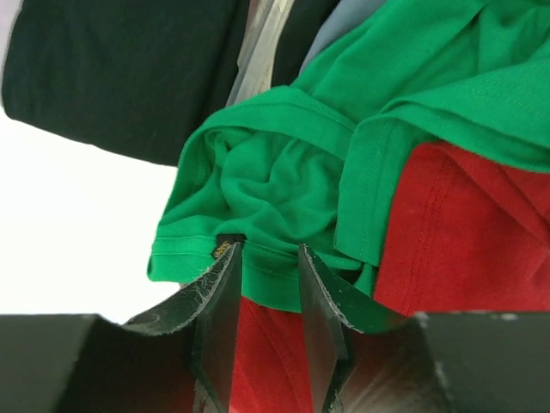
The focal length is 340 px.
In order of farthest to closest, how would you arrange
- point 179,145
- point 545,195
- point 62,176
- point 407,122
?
1. point 62,176
2. point 179,145
3. point 407,122
4. point 545,195

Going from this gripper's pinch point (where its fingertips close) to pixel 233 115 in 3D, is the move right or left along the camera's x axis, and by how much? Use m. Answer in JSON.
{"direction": "left", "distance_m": 0.023}

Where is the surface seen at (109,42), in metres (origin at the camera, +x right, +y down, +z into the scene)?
(-0.164, -0.165, 0.333)

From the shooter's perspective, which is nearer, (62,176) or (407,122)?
(407,122)

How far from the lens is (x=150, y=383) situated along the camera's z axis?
0.049 m

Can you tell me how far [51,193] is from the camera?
1.316ft

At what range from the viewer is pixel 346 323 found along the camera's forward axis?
2.67 inches

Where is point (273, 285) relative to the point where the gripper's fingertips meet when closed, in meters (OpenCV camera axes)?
(0.002, 0.017, 0.013)

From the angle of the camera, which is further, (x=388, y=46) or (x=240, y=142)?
(x=240, y=142)

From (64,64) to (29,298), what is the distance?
266mm

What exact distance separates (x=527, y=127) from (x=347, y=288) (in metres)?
0.110

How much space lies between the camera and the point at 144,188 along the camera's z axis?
36.9 centimetres

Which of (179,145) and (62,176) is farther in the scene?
(62,176)

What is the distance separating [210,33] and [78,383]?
32.4cm

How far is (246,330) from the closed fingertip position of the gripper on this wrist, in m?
0.039

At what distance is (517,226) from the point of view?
0.156 meters

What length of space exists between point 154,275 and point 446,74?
7.96 inches

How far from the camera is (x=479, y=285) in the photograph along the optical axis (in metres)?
0.161

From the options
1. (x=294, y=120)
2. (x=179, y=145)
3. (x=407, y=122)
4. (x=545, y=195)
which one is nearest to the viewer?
(x=545, y=195)

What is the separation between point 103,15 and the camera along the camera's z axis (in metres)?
0.336

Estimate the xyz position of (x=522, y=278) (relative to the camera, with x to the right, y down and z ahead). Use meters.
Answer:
(0.118, 0.034, 0.157)

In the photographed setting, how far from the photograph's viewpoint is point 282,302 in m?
0.157

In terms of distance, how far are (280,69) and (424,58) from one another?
10.0cm

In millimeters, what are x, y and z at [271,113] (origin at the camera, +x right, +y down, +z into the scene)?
(-1, -57, 205)

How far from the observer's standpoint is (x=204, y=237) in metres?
0.185

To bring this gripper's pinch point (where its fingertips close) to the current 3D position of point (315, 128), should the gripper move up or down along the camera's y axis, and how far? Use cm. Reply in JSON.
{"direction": "up", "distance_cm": 6.7}

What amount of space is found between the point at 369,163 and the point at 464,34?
8.6cm
